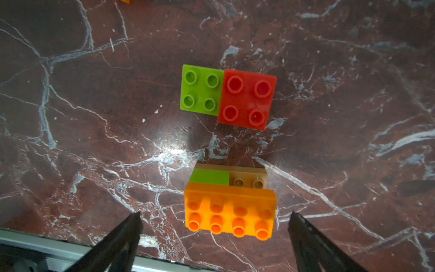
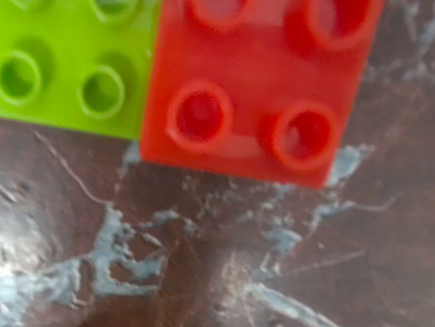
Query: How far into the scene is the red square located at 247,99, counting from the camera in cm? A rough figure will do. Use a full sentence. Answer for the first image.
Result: The z-distance from the camera to the red square located at 247,99 is 10 centimetres.
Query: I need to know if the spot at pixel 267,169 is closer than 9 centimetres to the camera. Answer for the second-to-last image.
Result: Nope
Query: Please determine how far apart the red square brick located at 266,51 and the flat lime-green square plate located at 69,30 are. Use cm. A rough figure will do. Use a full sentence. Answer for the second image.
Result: A string stretched from the red square brick located at 266,51 to the flat lime-green square plate located at 69,30 would measure 4 centimetres.
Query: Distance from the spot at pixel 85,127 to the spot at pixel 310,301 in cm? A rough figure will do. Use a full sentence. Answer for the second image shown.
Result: The estimated distance from the spot at pixel 85,127 to the spot at pixel 310,301 is 7 centimetres.
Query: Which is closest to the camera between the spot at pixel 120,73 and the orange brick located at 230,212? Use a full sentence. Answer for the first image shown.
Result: From the camera's viewpoint, the closer of the spot at pixel 120,73 and the orange brick located at 230,212 is the orange brick located at 230,212.
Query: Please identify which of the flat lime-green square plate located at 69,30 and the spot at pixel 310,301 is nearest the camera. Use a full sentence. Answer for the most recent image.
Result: From the camera's viewpoint, the closer of the flat lime-green square plate located at 69,30 and the spot at pixel 310,301 is the flat lime-green square plate located at 69,30.
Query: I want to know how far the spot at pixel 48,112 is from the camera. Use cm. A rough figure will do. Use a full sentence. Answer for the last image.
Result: Looking through the camera, the spot at pixel 48,112 is about 8 centimetres away.
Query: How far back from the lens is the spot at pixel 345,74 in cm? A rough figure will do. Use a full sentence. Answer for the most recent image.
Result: The estimated depth of the spot at pixel 345,74 from the camera is 7 centimetres.
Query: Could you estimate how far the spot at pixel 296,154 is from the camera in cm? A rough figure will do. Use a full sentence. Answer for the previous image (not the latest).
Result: The depth of the spot at pixel 296,154 is 13 centimetres.
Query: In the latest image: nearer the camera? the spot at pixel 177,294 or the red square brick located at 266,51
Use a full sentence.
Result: Comparing how far the spot at pixel 177,294 and the red square brick located at 266,51 are from the camera, the nearer is the red square brick located at 266,51.
